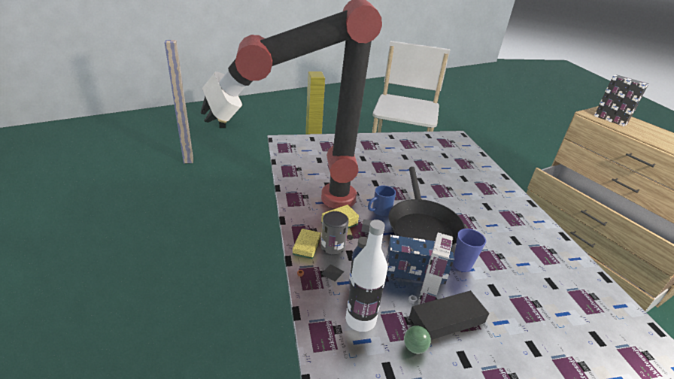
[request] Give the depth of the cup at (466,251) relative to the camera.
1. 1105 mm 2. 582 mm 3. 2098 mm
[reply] 1
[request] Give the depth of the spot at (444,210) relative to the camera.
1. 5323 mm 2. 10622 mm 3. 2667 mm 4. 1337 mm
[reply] 4
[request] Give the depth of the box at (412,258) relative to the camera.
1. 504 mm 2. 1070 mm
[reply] 2
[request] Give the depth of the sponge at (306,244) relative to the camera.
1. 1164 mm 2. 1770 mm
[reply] 1
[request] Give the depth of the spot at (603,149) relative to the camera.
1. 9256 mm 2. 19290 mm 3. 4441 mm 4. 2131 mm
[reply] 4
